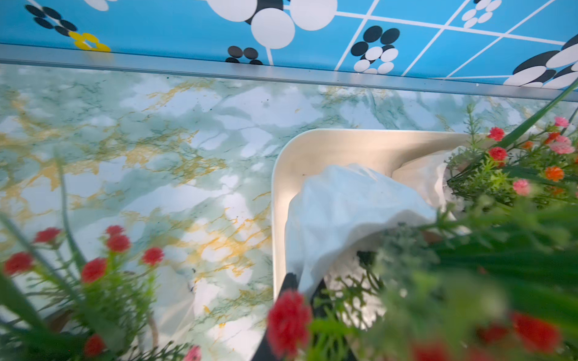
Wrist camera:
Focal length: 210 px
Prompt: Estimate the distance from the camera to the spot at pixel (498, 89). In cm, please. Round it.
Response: 34 centimeters.

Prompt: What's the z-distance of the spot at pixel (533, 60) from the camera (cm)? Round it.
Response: Its depth is about 31 centimeters.

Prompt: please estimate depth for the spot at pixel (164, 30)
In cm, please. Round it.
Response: Its depth is about 26 centimeters.

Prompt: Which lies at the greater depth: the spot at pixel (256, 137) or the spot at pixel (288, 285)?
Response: Probably the spot at pixel (256, 137).

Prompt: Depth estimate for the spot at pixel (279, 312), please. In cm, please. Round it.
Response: Roughly 7 centimeters.

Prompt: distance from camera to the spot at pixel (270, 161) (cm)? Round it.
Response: 26 centimeters from the camera.

